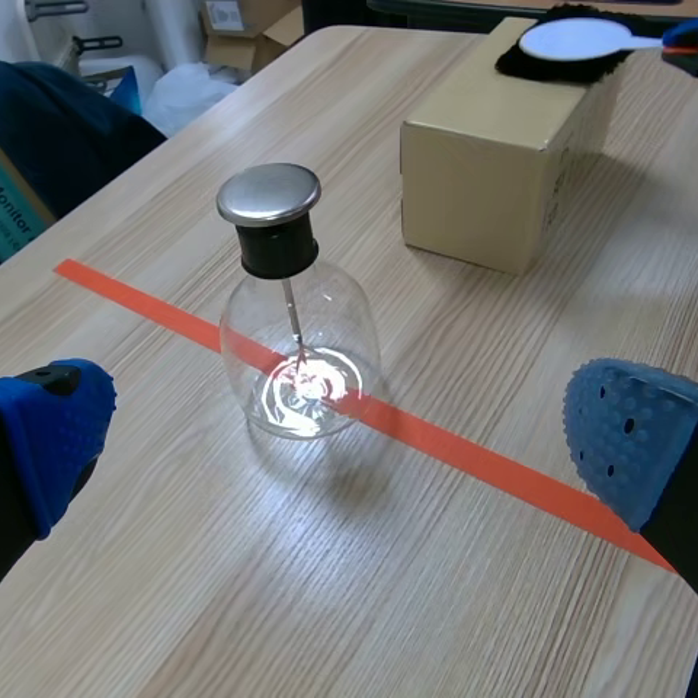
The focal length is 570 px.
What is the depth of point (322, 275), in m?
0.304
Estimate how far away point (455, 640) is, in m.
0.269
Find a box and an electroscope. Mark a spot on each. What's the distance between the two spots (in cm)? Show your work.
Box: at (480, 162), depth ≈ 36.6 cm
Electroscope: at (298, 351), depth ≈ 31.3 cm
Gap across the image ≈ 17.0 cm
Depth gap = 36.6 - 31.3 = 5.3 cm
Total distance = √(gap across the image² + depth gap²) = √(17.0² + 5.3²) = 17.8 cm
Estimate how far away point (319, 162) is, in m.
0.559
